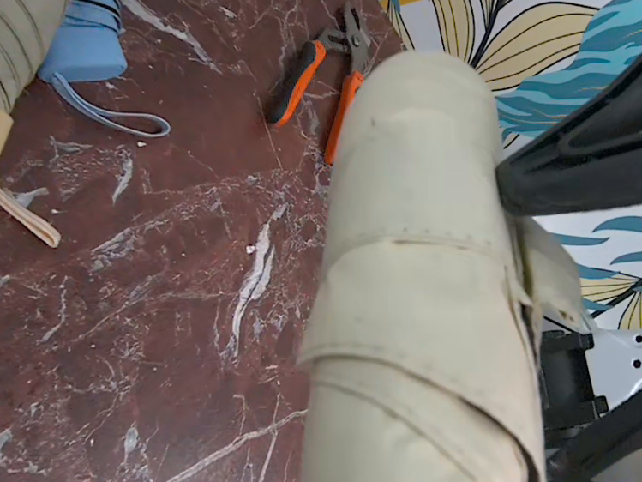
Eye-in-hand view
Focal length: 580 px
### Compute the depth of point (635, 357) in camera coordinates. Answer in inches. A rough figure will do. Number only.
16

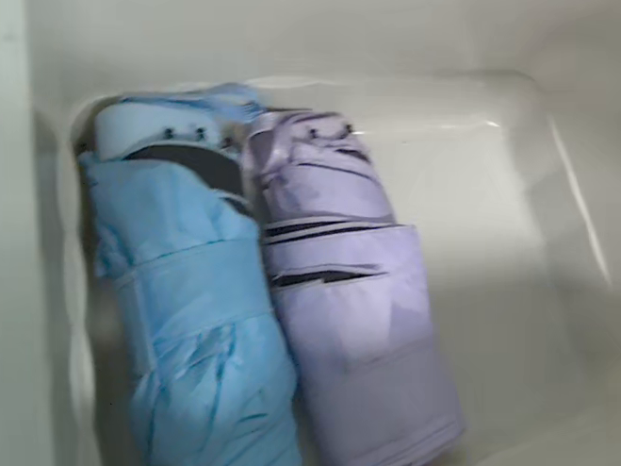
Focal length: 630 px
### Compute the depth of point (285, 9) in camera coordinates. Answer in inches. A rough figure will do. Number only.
10

